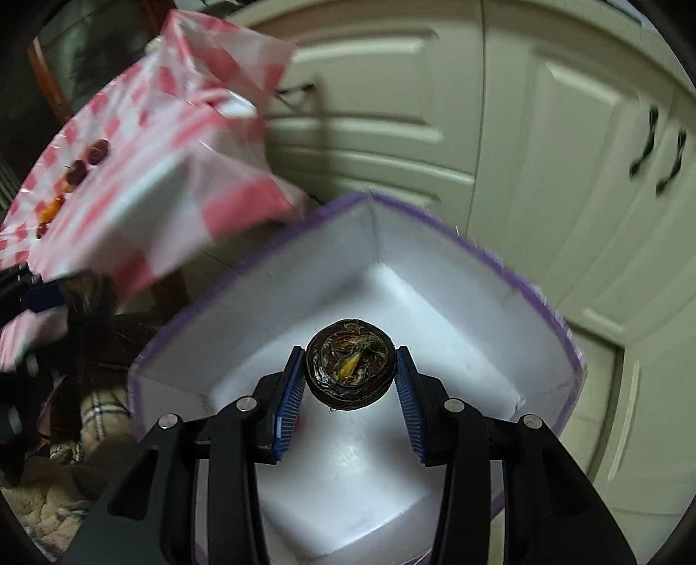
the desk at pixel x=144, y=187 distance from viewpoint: 120 mm
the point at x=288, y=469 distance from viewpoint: 228 mm
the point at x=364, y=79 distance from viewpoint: 342 mm
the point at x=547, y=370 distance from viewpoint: 167 mm
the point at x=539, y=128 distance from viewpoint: 261 mm
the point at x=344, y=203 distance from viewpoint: 236 mm
